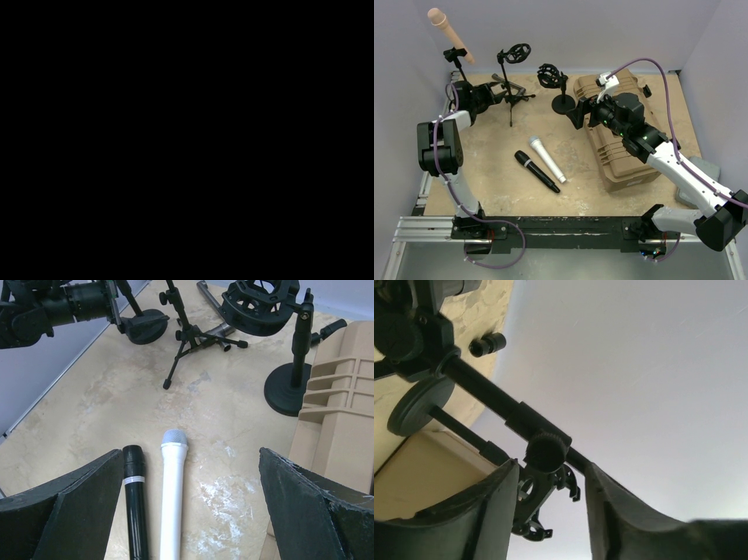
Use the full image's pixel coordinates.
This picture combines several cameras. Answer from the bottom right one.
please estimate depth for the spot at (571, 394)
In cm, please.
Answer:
58.8 centimetres
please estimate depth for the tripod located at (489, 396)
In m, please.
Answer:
0.150 metres
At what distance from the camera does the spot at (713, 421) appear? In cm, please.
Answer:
39.1 centimetres
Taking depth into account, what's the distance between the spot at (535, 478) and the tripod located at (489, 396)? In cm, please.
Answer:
16.7 centimetres
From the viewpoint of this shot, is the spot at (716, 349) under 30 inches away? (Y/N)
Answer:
Y
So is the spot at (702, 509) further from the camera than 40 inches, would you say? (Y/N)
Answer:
N
